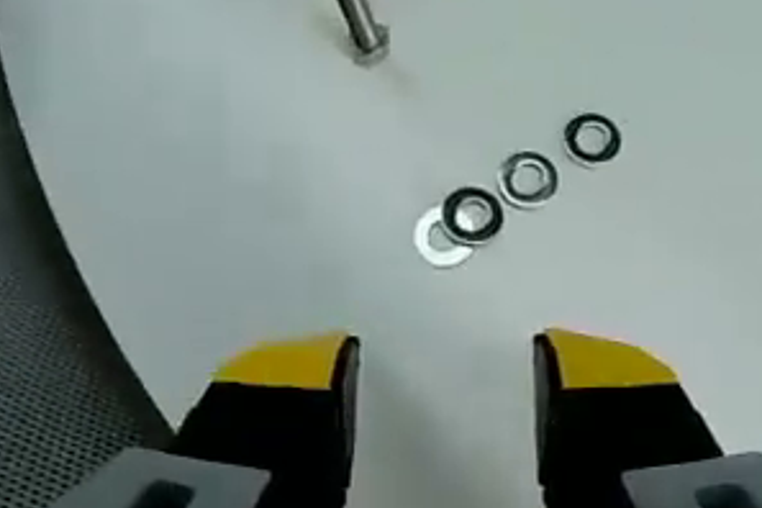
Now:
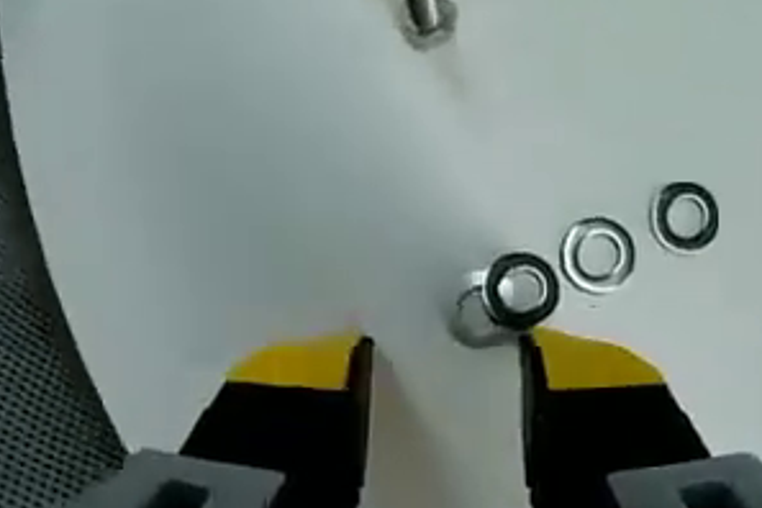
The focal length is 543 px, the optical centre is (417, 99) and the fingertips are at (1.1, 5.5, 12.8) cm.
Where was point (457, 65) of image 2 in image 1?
[396, 69]
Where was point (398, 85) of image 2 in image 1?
[352, 94]
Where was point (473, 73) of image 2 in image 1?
[407, 73]
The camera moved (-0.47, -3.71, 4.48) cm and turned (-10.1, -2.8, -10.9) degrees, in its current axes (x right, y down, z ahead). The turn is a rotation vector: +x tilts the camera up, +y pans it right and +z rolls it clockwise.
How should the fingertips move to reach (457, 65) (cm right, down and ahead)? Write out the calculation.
In image 1: (396, 69)
Lens distortion: small
With the camera's turn undone = (396, 69) rotated by (10.1, 2.8, 10.9) degrees = (438, -29)
Parallax in y = -29 − 65 = -94 px
Pixels from centre = -29 − 99 = -128 px
Depth = (focal length × move down − pixels from centre × move ahead) ÷ parallax = (543 × (-3.71) − (-128) × 4.48) ÷ (-94) = (-2014.53 − (-573.44)) ÷ (-94) = -1441.09 ÷ (-94) = 15.3 cm
Right of the camera = (x − centre x) × depth ÷ focal length = (457 − 417) × 15.3 ÷ 543 = 1.1 cm
Down from the camera = (y − centre y) × depth ÷ focal length = (65 − 99) × 15.3 ÷ 543 = -1.0 cm
Offset = (right, down, depth) − fingertips = (1.1, -1.0, 15.3) − (1.1, 5.5, 12.8) = (0.0, -6.5, 2.5) cm
Between the fingers? no
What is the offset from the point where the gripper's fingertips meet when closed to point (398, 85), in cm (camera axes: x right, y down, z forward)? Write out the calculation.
In image 1: (352, 94)
Lens distortion: small
With the camera's turn undone = (352, 94) rotated by (10.1, 2.8, 10.9) degrees = (389, -12)
Parallax in y = -12 − 85 = -97 px
Pixels from centre = -12 − 99 = -111 px
Depth = (focal length × move down − pixels from centre × move ahead) ÷ parallax = (543 × (-3.71) − (-111) × 4.48) ÷ (-97) = (-2014.53 − (-497.28)) ÷ (-97) = -1517.25 ÷ (-97) = 15.6 cm
Right of the camera = (x − centre x) × depth ÷ focal length = (398 − 417) × 15.6 ÷ 543 = -0.5 cm
Down from the camera = (y − centre y) × depth ÷ focal length = (85 − 99) × 15.6 ÷ 543 = -0.4 cm
Offset = (right, down, depth) − fingertips = (-0.5, -0.4, 15.6) − (1.1, 5.5, 12.8) = (-1.6, -5.9, 2.8) cm
Between the fingers? no
